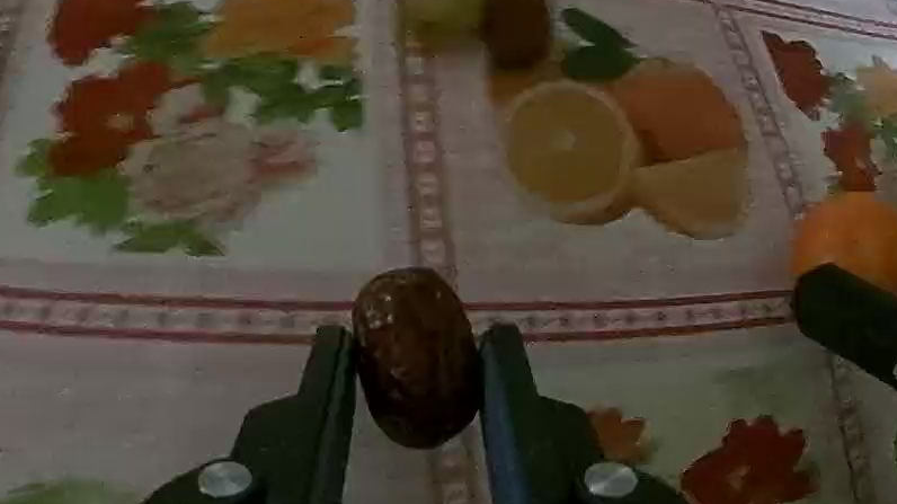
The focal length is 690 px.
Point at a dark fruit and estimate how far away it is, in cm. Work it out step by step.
Position in the image: (414, 338)
Edges: (392, 270), (440, 443)
Apparent size = √((440 − 392)² + (443 − 270)²) = 180 px
Actual size ≈ 3.0 cm
Depth = focal length × actual size / apparent size = 690 × 3.0 / 180 = 11.5 cm
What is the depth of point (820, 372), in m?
0.168
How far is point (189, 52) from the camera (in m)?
0.178
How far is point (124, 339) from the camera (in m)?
0.137
